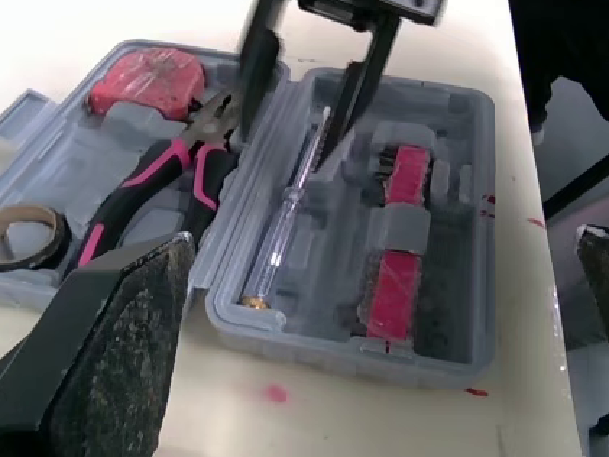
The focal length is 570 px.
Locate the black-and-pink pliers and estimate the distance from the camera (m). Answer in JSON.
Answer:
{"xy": [152, 193], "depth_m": 0.285}

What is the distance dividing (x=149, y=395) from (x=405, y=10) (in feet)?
0.655

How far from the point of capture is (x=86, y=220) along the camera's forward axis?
0.272 m

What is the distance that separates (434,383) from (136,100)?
224 millimetres

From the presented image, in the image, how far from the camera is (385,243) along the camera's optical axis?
259mm

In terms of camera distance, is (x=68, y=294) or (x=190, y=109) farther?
(x=190, y=109)

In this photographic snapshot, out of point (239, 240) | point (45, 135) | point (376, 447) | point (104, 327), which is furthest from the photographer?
point (45, 135)

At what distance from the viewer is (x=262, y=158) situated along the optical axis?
296mm

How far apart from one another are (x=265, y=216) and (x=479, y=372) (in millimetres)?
118

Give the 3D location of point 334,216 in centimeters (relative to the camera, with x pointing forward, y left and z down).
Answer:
(28.2, -1.6, -0.6)

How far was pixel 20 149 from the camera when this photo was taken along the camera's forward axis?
29.6 centimetres

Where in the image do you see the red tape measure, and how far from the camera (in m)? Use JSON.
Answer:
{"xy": [146, 83], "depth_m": 0.335}

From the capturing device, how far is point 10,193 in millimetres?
282

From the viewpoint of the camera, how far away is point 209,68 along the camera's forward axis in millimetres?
357

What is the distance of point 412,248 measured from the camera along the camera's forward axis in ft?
0.848

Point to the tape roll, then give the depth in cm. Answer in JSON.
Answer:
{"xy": [16, 236], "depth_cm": 26.3}

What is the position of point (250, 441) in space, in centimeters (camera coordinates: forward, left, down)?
(21.9, 1.9, 7.9)

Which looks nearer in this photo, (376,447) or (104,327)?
(104,327)

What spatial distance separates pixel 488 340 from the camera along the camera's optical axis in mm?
229
